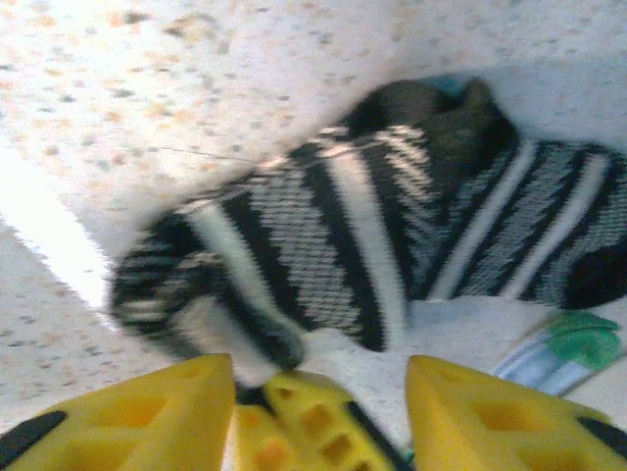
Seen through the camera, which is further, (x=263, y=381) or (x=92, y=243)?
(x=263, y=381)

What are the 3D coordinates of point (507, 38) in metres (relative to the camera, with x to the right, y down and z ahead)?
(0.065, -0.066, 0.126)

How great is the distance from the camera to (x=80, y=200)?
105mm

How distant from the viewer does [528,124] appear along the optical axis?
0.152 meters

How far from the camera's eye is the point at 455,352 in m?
0.236

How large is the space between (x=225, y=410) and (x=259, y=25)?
0.313 ft

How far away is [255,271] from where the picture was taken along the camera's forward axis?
12.7 centimetres

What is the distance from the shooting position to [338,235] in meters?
0.130

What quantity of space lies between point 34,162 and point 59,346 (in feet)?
0.220

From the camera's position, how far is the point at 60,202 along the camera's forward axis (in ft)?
0.339

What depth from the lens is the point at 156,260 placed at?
112mm

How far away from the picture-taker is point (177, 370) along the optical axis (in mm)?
80

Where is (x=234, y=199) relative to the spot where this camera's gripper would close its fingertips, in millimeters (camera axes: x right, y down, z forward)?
(-25, -45, 21)

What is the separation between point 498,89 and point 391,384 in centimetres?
17.1

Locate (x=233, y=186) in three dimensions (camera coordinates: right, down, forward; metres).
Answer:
(-0.024, -0.015, 0.116)

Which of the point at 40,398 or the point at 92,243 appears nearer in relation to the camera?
the point at 92,243

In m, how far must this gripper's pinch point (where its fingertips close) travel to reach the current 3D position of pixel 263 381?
0.052

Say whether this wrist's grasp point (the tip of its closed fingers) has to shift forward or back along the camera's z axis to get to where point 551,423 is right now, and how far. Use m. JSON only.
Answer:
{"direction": "back", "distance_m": 0.032}

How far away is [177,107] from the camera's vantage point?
0.332 ft

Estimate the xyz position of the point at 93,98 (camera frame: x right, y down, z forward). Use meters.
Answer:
(-0.054, -0.034, 0.093)

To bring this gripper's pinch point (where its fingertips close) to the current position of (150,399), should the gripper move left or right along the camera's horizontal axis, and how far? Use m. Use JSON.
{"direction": "left", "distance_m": 0.032}

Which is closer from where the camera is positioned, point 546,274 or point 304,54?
point 304,54

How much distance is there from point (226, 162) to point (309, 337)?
9.4 centimetres

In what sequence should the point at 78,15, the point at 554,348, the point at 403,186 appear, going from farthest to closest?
the point at 554,348 > the point at 403,186 > the point at 78,15

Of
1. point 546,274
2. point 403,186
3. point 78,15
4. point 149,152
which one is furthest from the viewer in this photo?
point 546,274

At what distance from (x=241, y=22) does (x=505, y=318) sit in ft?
0.732

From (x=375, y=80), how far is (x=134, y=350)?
0.419 feet
